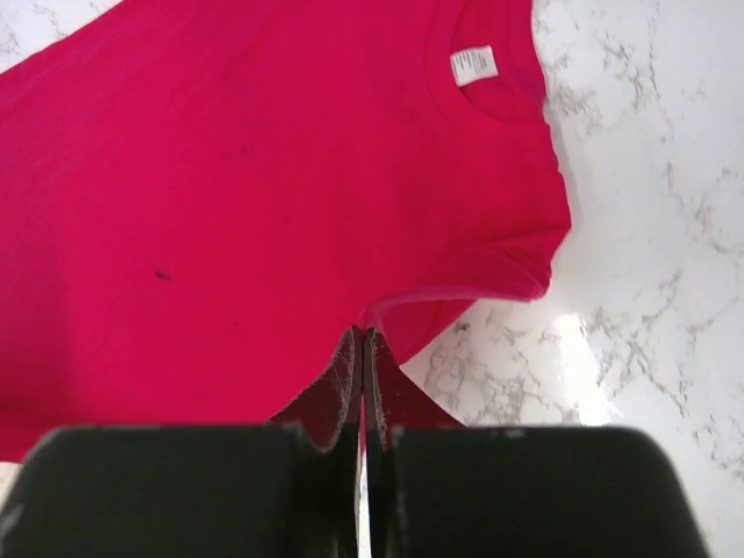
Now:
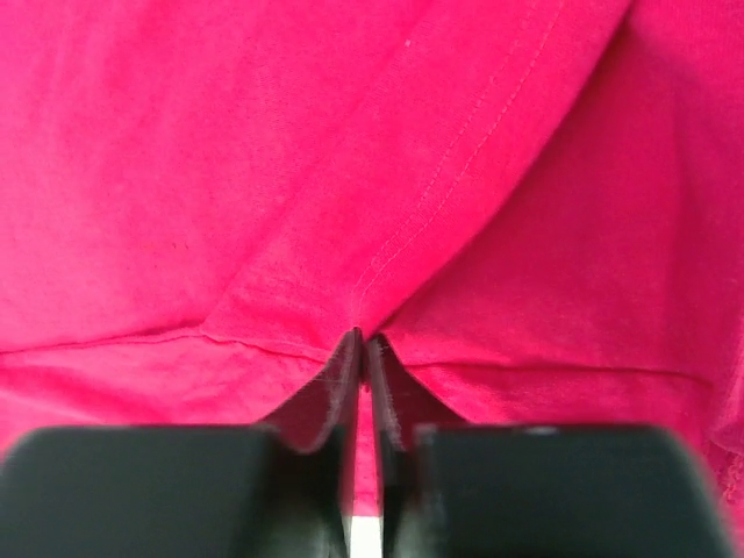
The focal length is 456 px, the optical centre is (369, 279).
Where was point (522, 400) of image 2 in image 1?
[411, 170]
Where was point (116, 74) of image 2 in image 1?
[222, 73]
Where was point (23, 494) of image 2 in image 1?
on the gripper
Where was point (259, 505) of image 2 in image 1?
on the gripper
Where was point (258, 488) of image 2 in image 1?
on the gripper
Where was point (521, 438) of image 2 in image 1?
on the gripper
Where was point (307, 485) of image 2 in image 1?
on the gripper
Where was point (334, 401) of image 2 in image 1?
on the gripper
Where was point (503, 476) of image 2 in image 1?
on the gripper
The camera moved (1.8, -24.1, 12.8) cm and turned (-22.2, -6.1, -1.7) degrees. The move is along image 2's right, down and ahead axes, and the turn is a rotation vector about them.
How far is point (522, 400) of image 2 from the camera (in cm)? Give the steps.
Match in image 1: (411, 170)
Lens distortion: small
Without the rotation = (411, 170) rotated by (22.2, 6.1, 1.7) degrees = (482, -50)
Disparity in y = -50 - 400 = -450 px
Pixels from centre = -50 - 279 = -329 px
Depth = (focal length · move down - pixels from centre · move ahead) / disparity = (456 · (-24.1) - (-329) · 12.8) / (-450) = (-10989.6 - (-4211.2)) / (-450) = -6778.4 / (-450) = 15.1 cm
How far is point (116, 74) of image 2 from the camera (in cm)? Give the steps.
Match in image 1: (222, 73)
Lens distortion: small
Without the rotation = (222, 73) rotated by (22.2, 6.1, 1.7) degrees = (248, -194)
Disparity in y = -194 - 74 = -268 px
Pixels from centre = -194 - 279 = -473 px
Depth = (focal length · move down - pixels from centre · move ahead) / disparity = (456 · (-24.1) - (-473) · 12.8) / (-268) = (-10989.6 - (-6054.4)) / (-268) = -4935.2 / (-268) = 18.4 cm
